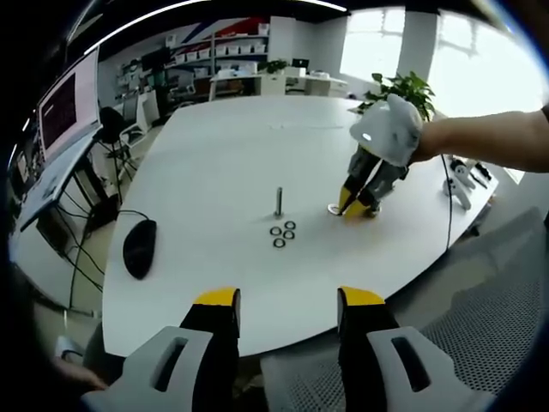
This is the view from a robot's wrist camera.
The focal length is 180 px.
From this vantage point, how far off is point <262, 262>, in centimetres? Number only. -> 26
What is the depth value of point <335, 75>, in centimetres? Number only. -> 341
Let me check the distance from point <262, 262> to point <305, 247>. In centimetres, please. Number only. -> 7
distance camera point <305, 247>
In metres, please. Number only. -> 0.28
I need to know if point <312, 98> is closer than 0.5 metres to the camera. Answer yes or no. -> no
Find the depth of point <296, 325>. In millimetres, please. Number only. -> 196
